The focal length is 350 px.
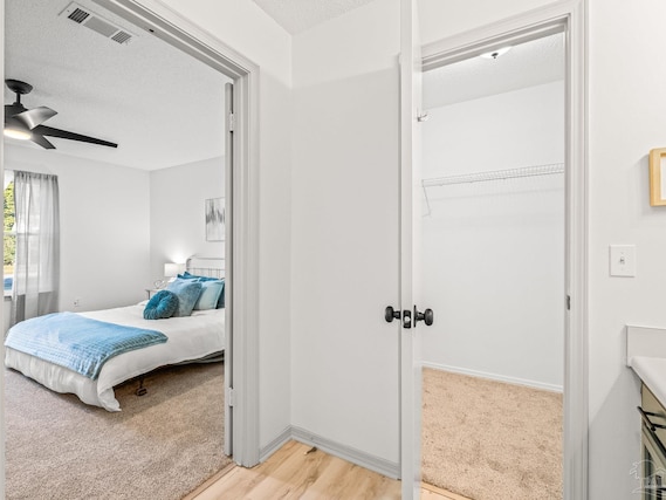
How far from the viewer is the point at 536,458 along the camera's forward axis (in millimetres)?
2005

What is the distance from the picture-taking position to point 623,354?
1382 millimetres

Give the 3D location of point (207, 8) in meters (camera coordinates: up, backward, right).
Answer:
(1.14, -1.62, -0.60)

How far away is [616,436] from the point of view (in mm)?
1387

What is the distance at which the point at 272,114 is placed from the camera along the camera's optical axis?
201 cm

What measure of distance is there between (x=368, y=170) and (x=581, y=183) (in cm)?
95

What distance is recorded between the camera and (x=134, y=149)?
15.3ft

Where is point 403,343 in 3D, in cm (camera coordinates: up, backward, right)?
(-33, -123, 24)

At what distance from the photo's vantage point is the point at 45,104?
323 cm

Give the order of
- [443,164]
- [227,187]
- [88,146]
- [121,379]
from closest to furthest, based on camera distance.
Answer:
1. [227,187]
2. [121,379]
3. [443,164]
4. [88,146]

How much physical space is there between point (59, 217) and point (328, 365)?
4849 millimetres

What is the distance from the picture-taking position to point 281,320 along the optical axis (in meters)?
2.10

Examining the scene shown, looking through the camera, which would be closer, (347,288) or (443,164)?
(347,288)

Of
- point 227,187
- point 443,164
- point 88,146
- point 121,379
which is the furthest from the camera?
point 88,146

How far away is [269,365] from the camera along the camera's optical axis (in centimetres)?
201

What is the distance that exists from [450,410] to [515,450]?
1.79ft

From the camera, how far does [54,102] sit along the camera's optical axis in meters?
3.17

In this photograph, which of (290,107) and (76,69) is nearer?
(290,107)

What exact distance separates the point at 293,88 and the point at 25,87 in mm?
2351

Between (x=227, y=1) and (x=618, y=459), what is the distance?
8.68 feet

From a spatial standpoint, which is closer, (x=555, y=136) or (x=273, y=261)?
(x=273, y=261)

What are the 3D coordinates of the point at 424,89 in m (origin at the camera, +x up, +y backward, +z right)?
(1.39, -3.06, 0.79)

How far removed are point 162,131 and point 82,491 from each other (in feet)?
11.6
